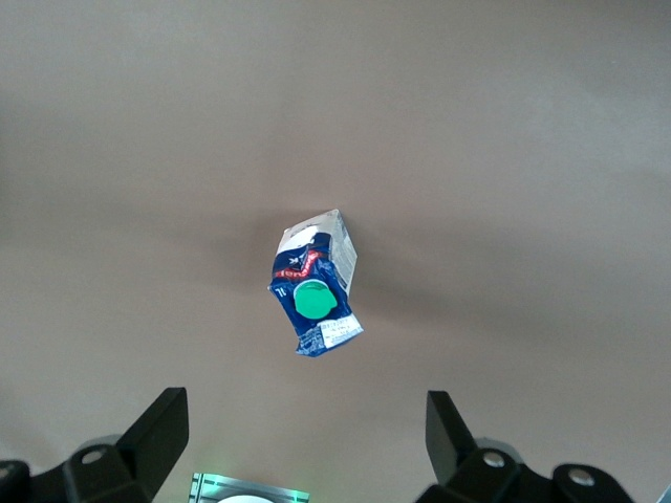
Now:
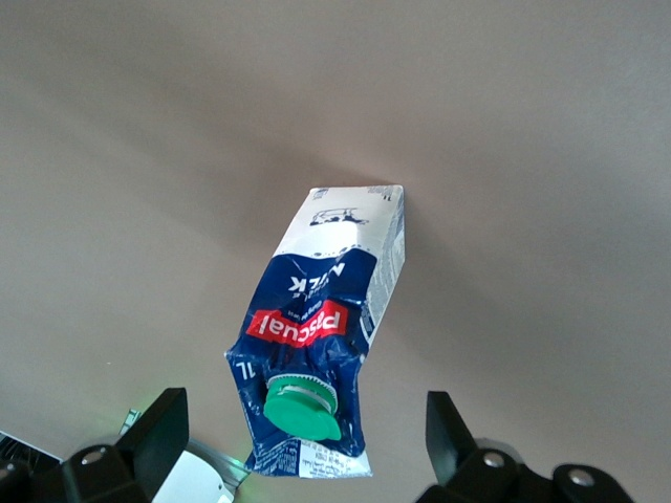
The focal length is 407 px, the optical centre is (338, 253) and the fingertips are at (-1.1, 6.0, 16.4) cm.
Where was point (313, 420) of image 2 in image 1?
[320, 298]
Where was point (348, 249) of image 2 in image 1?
[314, 235]
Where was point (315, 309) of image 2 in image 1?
[305, 261]
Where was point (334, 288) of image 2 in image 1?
[312, 247]
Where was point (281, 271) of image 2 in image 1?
[283, 258]
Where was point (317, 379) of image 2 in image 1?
[316, 280]
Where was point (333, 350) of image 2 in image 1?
[319, 264]
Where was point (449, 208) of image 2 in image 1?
[369, 212]
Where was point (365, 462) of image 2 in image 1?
[355, 319]
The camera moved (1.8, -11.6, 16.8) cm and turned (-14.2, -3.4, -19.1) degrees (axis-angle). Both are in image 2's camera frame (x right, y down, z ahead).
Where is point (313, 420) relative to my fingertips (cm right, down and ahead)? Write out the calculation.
In image 1: (320, 298)
Lens distortion: small
Without the rotation = (320, 298) rotated by (14.2, 3.4, 19.1) degrees = (347, 194)
Shift in y = 194 − 420 = -226 px
Pixels from centre = 194 − 253 = -59 px
Depth = (focal length × move down − pixels from centre × move ahead) ÷ shift = (407 × (-11.6) − (-59) × 16.8) ÷ (-226) = (-4721.2 − (-991.2)) ÷ (-226) = -3730 ÷ (-226) = 16.5 cm
Right of the camera = (x − centre x) × depth ÷ focal length = (313 − 338) × 16.5 ÷ 407 = -1.0 cm
Down from the camera = (y − centre y) × depth ÷ focal length = (420 − 253) × 16.5 ÷ 407 = 6.8 cm
From the fingertips = (right, down, depth) − fingertips = (-1.0, 6.8, 16.5) − (-1.1, 6.0, 16.4) = (0.1, 0.8, 0.1) cm
Between the fingers? yes
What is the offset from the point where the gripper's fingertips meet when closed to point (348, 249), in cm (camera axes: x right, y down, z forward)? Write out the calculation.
In image 1: (314, 235)
Lens distortion: small
Without the rotation = (314, 235) rotated by (14.2, 3.4, 19.1) degrees = (362, 129)
Shift in y = 129 − 249 = -120 px
Pixels from centre = 129 − 253 = -124 px
Depth = (focal length × move down − pixels from centre × move ahead) ÷ shift = (407 × (-11.6) − (-124) × 16.8) ÷ (-120) = (-4721.2 − (-2083.2)) ÷ (-120) = -2638 ÷ (-120) = 22.0 cm
Right of the camera = (x − centre x) × depth ÷ focal length = (348 − 338) × 22.0 ÷ 407 = 0.5 cm
Down from the camera = (y − centre y) × depth ÷ focal length = (249 − 253) × 22.0 ÷ 407 = -0.2 cm
From the fingertips = (right, down, depth) − fingertips = (0.5, -0.2, 22.0) − (-1.1, 6.0, 16.4) = (1.6, -6.2, 5.6) cm
Between the fingers? no
